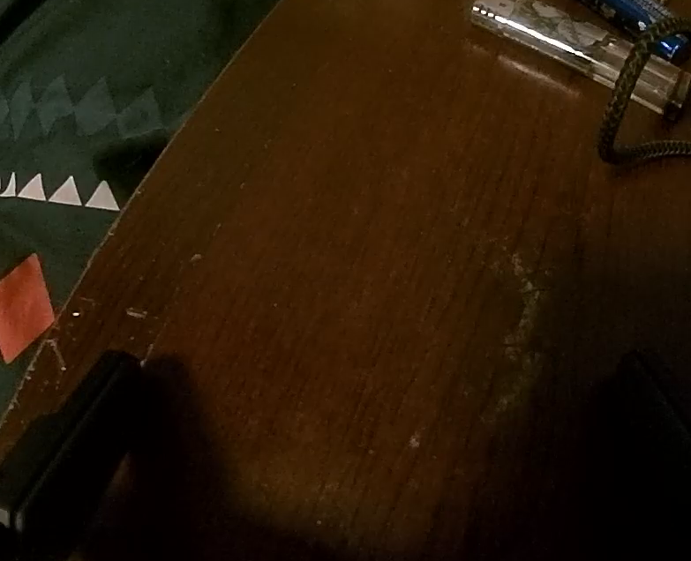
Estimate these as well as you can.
the camera and the surface at (435, 504) more than 30 centimeters apart? Write 1 for yes and 0 for no. Answer: 0
the camera and the surface at (687, 287) more than 7 centimeters apart? Write 1 for yes and 0 for no. Answer: 1
the camera and the surface at (414, 337) more than 30 centimeters apart? Write 1 for yes and 0 for no. Answer: 0
